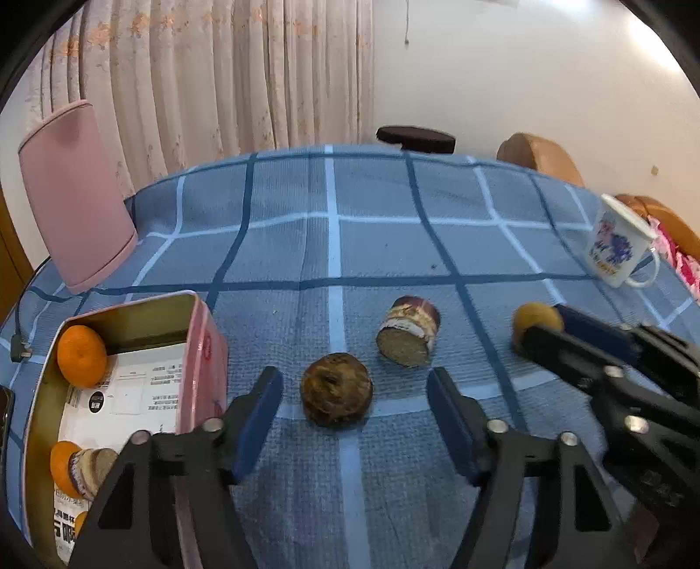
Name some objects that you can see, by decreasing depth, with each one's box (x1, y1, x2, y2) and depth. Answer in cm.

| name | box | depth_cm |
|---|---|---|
| dark round stool | [376, 126, 456, 154] | 163.7 |
| brown chair | [497, 133, 584, 186] | 93.3 |
| small brown cylinder | [376, 296, 441, 367] | 14.6 |
| brown round fruit | [300, 353, 373, 428] | 12.8 |

